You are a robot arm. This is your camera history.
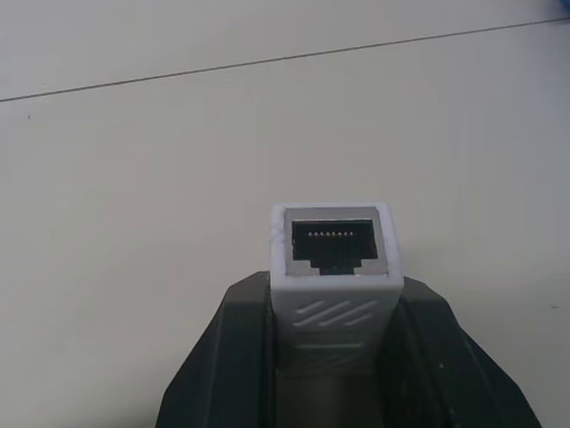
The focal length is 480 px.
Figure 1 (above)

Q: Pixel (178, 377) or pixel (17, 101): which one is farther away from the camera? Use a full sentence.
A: Of the two, pixel (178, 377) and pixel (17, 101), the farther is pixel (17, 101).
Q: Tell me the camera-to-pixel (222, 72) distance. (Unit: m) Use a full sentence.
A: The distance from the camera to pixel (222, 72) is 0.171 metres.
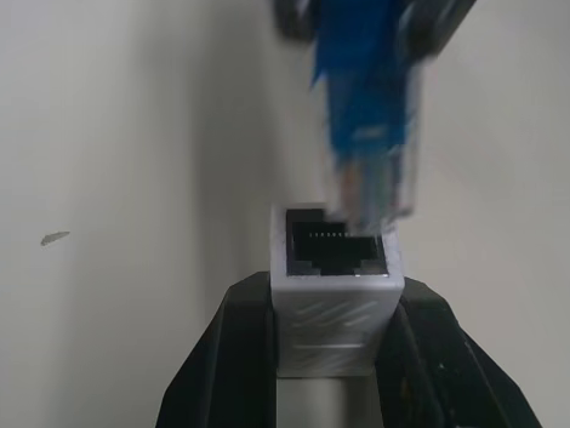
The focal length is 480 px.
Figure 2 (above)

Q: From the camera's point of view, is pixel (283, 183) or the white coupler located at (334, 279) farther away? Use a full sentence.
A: Checking the white coupler located at (334, 279) against pixel (283, 183), the farther from the camera turns out to be pixel (283, 183).
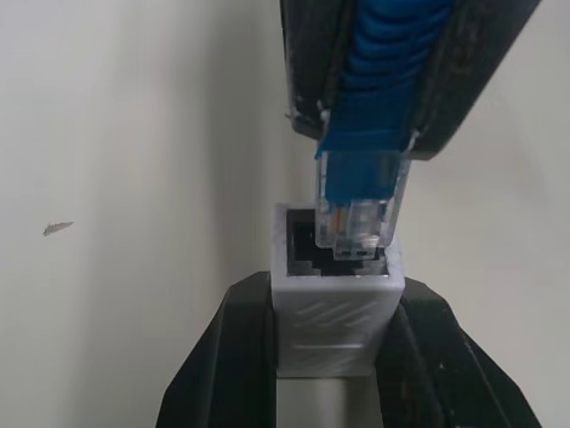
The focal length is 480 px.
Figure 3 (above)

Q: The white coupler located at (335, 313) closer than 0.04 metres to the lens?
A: no
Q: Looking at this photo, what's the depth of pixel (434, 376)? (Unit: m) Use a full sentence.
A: Seen from the camera, pixel (434, 376) lies at a depth of 0.063 metres.
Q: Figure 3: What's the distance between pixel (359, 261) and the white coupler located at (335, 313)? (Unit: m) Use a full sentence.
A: Measured in 3D, the distance from pixel (359, 261) to the white coupler located at (335, 313) is 0.009 metres.
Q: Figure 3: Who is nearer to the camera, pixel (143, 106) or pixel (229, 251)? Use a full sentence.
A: Of pixel (143, 106) and pixel (229, 251), the camera is closer to pixel (229, 251).
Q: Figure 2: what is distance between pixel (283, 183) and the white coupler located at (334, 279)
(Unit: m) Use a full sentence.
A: Pixel (283, 183) and the white coupler located at (334, 279) are 0.058 metres apart.
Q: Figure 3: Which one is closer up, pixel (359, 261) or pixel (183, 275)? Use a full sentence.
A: In the depth comparison of pixel (359, 261) and pixel (183, 275), the closer one is pixel (359, 261).
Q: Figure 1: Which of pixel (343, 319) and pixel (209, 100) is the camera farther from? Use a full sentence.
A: Ranking pixel (343, 319) and pixel (209, 100) by depth, the farther comes out as pixel (209, 100).
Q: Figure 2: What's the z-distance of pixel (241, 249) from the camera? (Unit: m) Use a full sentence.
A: In camera coordinates, pixel (241, 249) has a depth of 0.115 metres.
